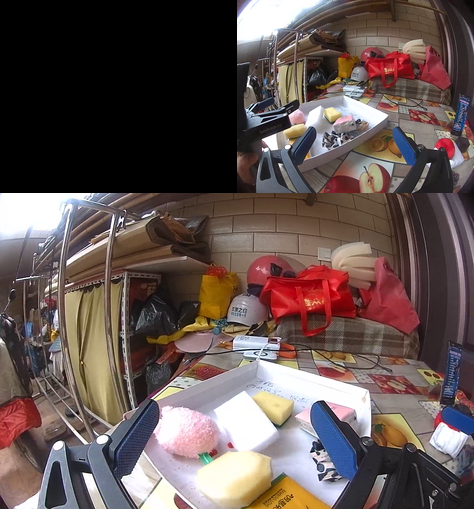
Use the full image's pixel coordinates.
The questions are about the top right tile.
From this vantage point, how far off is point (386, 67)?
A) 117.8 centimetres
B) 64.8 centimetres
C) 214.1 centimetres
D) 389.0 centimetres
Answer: B
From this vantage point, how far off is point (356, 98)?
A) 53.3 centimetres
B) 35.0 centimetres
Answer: A
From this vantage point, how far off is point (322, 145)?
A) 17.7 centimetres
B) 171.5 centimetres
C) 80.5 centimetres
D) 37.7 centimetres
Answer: A
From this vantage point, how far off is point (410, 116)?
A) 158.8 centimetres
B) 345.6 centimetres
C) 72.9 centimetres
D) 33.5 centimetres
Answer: D
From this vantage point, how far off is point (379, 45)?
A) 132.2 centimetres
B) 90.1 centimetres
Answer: B
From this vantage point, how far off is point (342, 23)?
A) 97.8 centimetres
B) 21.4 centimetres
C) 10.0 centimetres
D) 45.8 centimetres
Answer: A
